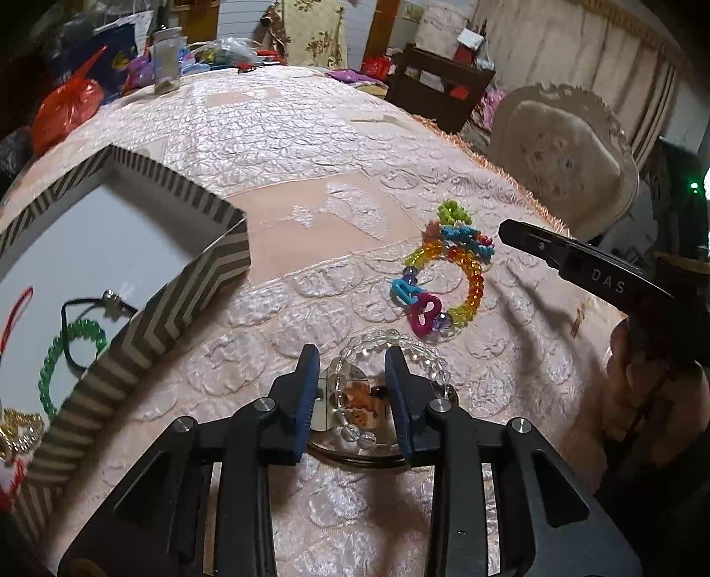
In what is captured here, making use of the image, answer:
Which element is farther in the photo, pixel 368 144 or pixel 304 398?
pixel 368 144

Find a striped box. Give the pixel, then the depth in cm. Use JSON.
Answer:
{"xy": [178, 302], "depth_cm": 10.7}

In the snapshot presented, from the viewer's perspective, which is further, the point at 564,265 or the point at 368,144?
the point at 368,144

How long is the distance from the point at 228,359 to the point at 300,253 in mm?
80

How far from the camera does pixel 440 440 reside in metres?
0.067

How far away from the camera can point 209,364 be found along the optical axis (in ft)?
0.384

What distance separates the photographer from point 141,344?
92 millimetres

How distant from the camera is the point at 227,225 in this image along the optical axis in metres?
0.139

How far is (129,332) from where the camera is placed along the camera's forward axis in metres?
0.083

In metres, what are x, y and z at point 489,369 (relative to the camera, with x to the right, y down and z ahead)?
(0.084, 0.048, 0.144)

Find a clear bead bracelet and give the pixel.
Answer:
(400, 344)

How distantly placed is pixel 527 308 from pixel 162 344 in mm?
241

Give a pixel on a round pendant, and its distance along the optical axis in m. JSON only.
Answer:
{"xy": [355, 400], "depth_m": 0.119}

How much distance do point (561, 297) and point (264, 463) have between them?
10.43 inches

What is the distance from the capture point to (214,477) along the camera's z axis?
0.283 ft

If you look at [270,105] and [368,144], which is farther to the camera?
[270,105]

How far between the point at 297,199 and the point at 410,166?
14.2cm

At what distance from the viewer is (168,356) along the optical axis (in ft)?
0.371

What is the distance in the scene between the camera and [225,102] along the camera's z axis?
1.157 feet

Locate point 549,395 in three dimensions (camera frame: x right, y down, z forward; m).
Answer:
(0.135, 0.071, 0.138)
